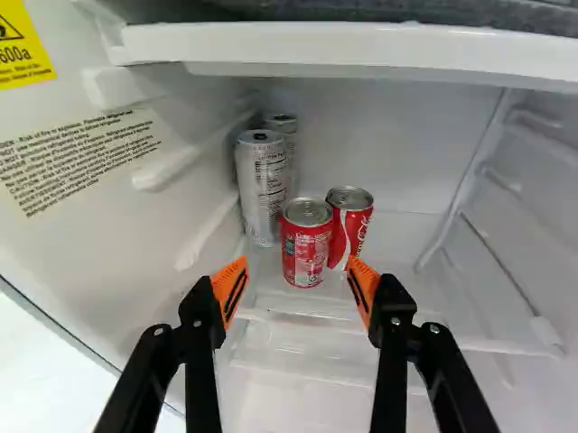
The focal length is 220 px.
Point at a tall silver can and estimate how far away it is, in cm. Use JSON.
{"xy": [262, 162], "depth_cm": 25.1}
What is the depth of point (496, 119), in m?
0.315
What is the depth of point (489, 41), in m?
0.089
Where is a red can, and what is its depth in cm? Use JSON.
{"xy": [308, 216], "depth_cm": 23.3}
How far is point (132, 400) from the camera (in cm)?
8.3
